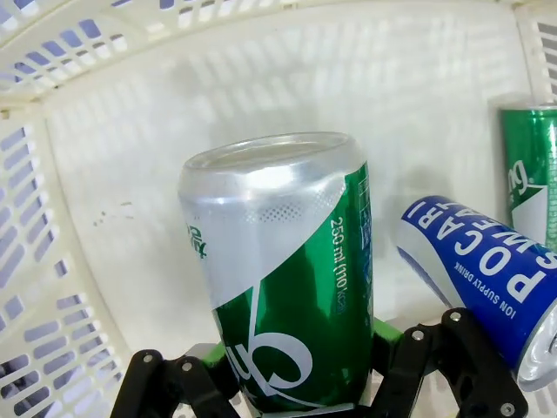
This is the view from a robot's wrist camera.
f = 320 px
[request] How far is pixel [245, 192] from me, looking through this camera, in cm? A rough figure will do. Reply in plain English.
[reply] In this image, the depth of pixel [245, 192] is roughly 7 centimetres.
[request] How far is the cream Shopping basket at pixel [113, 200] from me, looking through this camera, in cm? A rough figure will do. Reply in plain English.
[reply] In this image, the depth of the cream Shopping basket at pixel [113, 200] is roughly 19 centimetres.
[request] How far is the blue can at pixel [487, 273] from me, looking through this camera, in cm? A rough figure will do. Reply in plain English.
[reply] In this image, the depth of the blue can at pixel [487, 273] is roughly 11 centimetres.
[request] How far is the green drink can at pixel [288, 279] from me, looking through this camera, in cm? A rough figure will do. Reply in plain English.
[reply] In this image, the depth of the green drink can at pixel [288, 279] is roughly 8 centimetres.
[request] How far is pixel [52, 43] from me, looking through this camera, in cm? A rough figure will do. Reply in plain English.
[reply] In this image, the depth of pixel [52, 43] is roughly 10 centimetres.
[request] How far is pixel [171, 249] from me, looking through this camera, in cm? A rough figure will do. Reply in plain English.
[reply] In this image, the depth of pixel [171, 249] is roughly 20 centimetres.
